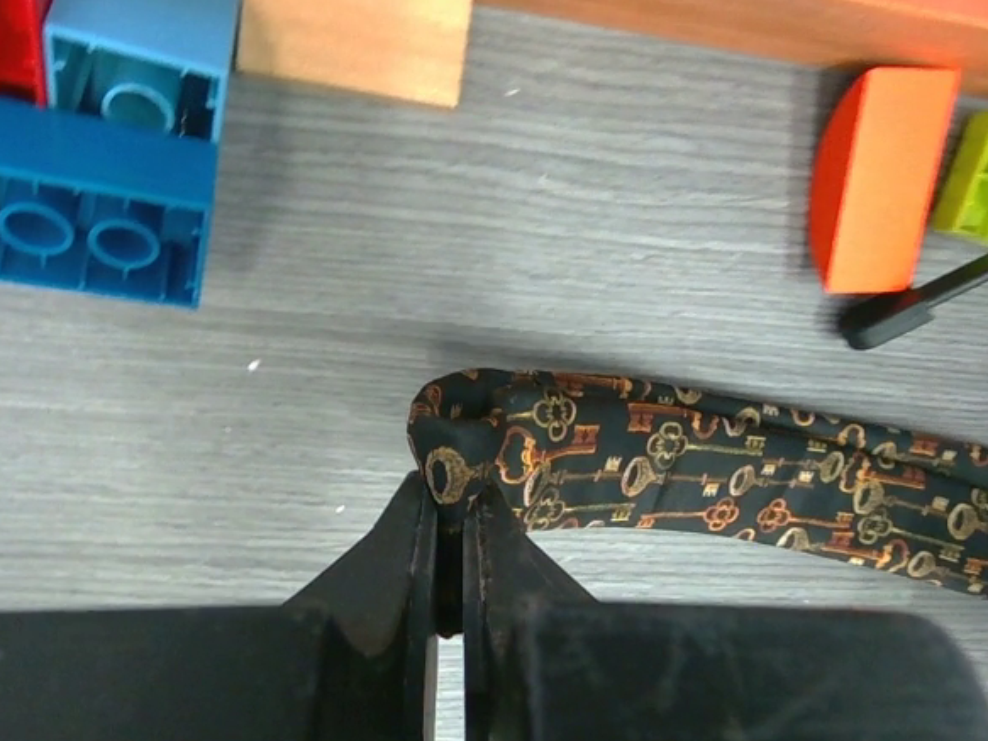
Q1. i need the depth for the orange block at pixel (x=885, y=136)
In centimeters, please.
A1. Approximately 17.9 centimeters.

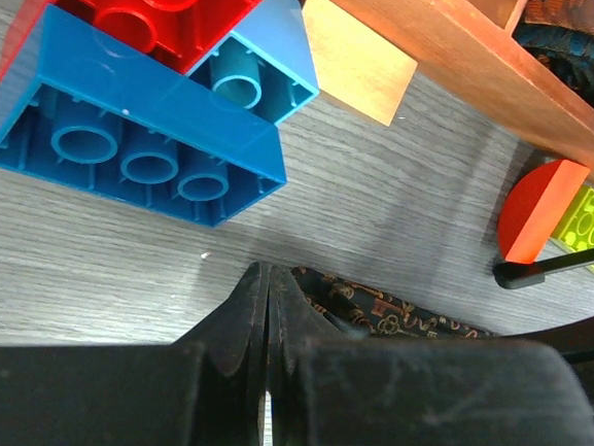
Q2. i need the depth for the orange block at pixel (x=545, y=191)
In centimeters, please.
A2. Approximately 20.7 centimeters.

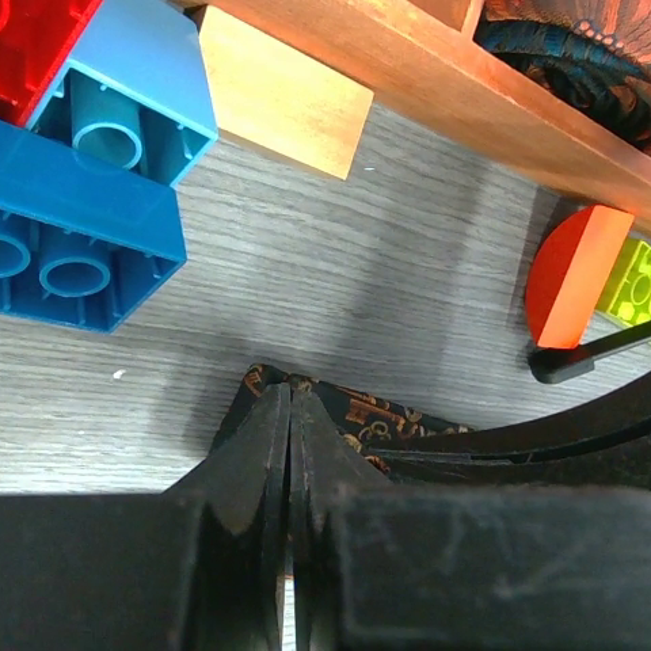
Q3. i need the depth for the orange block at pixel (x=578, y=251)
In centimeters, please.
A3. Approximately 20.8 centimeters.

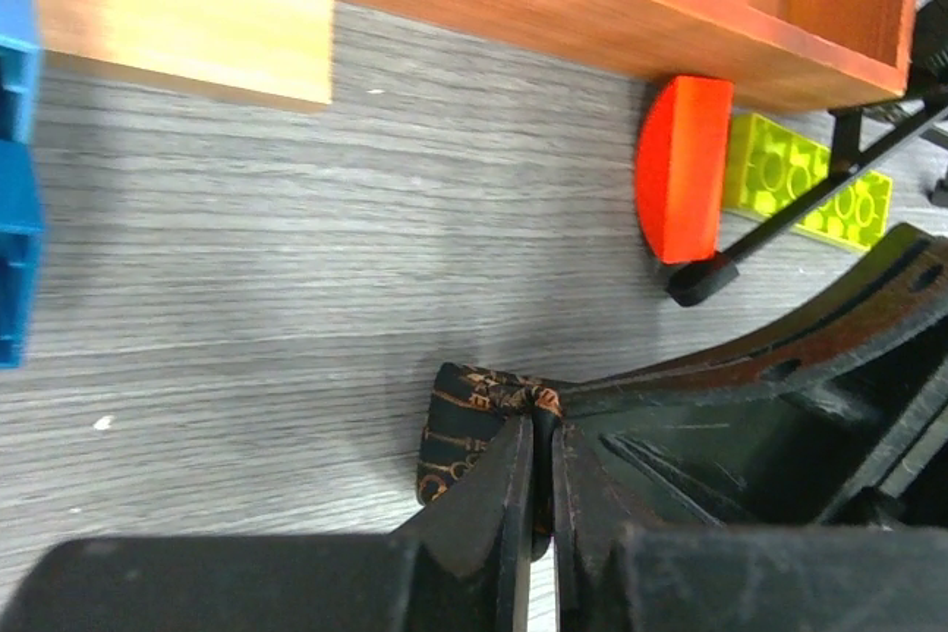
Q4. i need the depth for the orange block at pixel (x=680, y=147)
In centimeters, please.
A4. Approximately 18.8 centimeters.

